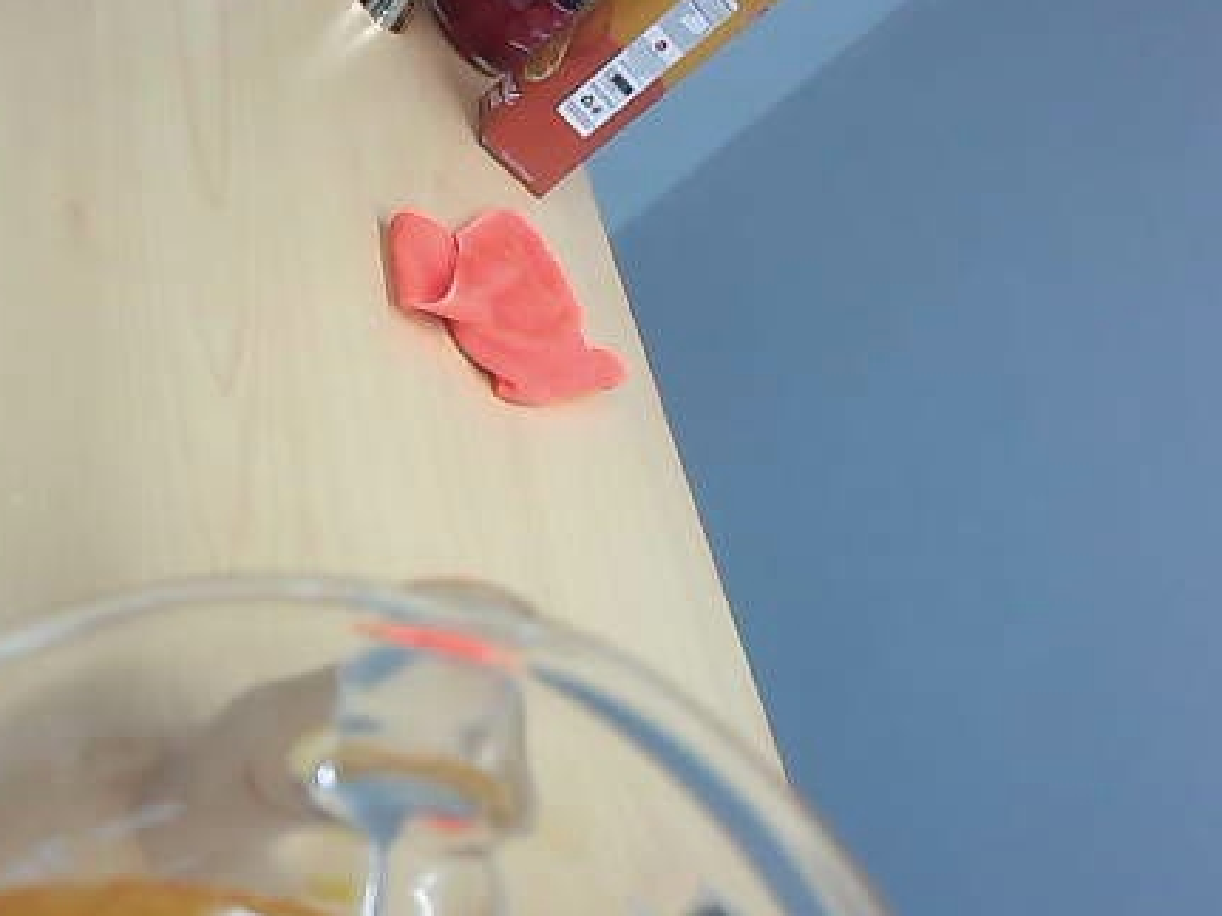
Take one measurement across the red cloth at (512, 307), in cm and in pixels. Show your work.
Real span ≈ 16.4 cm
Edge pixels: (404, 211), (603, 387)
Span in pixels = sqrt((603 - 404)^2 + (387 - 211)^2) = 266 px
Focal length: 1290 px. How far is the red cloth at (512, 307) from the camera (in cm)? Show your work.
Depth = focal length * real span / span in pixels = 1290 * 16.4 / 266 = 79.5 cm
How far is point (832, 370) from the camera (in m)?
2.106
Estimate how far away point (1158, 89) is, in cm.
188.1
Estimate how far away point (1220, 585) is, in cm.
152.7
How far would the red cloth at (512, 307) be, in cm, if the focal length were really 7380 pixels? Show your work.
Depth = focal length * real span / span in pixels = 7380 * 16.4 / 266 = 455.0 cm
